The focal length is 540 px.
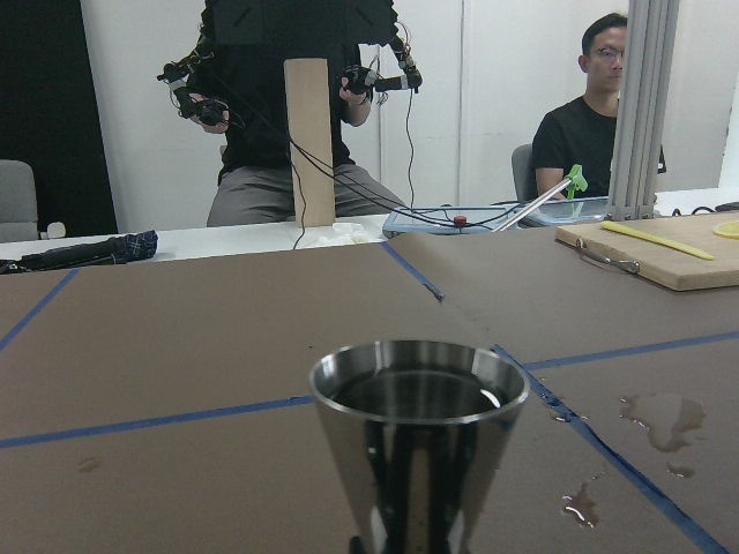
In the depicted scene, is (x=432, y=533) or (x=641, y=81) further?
(x=641, y=81)

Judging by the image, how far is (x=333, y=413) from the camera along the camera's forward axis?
0.124 m

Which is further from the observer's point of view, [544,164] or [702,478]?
[544,164]

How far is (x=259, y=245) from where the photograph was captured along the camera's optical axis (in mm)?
1196

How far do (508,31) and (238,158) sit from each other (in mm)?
1682

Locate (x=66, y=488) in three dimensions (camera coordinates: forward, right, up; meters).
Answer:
(0.290, -0.165, -0.113)

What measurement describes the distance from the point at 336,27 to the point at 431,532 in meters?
1.270

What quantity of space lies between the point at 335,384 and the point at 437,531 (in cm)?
4.2

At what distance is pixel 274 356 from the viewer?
435mm

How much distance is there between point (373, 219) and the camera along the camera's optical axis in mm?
1402

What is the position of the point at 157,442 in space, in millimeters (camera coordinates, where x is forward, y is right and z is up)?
(327, -129, -99)

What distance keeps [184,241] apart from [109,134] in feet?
4.521

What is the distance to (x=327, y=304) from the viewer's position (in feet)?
1.778

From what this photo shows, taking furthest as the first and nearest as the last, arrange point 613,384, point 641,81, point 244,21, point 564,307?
point 244,21
point 641,81
point 564,307
point 613,384

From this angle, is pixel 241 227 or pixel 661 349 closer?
pixel 661 349

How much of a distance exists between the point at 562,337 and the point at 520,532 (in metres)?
0.231

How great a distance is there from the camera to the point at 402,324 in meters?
0.488

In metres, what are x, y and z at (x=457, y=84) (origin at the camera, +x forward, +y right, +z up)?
(2.655, 0.433, 0.966)

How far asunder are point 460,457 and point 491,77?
2837 millimetres

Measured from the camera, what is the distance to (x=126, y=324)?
0.509 metres

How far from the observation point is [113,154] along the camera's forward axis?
233.1 cm

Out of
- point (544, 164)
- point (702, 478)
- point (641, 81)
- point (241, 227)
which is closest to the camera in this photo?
point (702, 478)

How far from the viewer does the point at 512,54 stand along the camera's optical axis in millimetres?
2679
